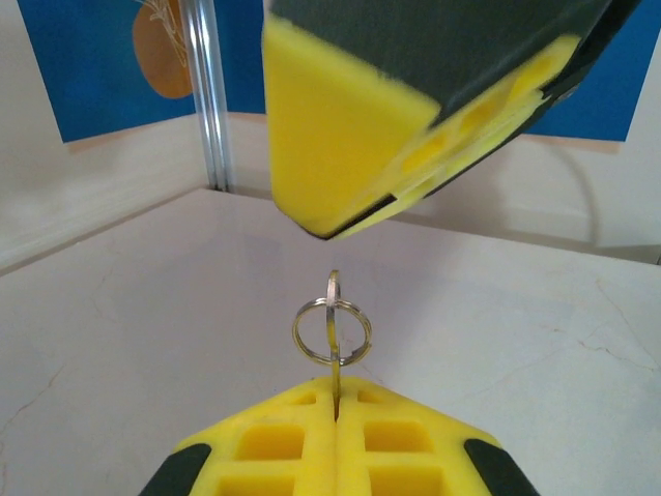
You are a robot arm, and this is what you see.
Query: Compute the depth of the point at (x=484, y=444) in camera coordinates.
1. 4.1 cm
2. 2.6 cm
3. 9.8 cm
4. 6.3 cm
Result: 4
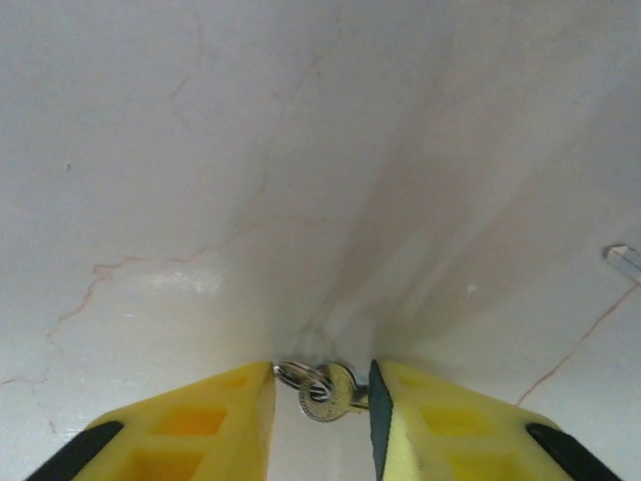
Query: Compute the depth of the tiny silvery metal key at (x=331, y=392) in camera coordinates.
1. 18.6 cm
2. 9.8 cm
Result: 2
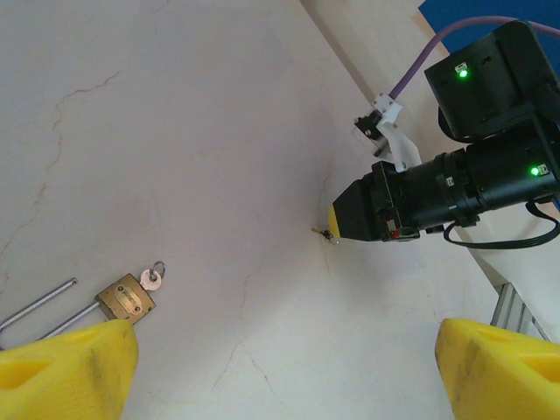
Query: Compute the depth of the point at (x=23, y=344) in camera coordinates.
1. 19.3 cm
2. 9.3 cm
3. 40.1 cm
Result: 1
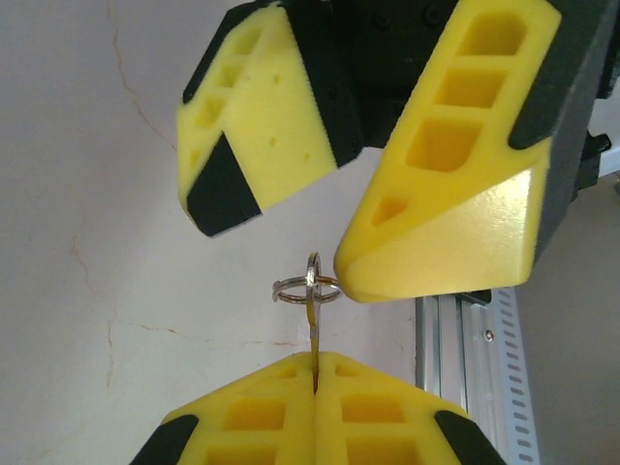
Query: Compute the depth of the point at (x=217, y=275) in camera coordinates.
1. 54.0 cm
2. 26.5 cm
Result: 2
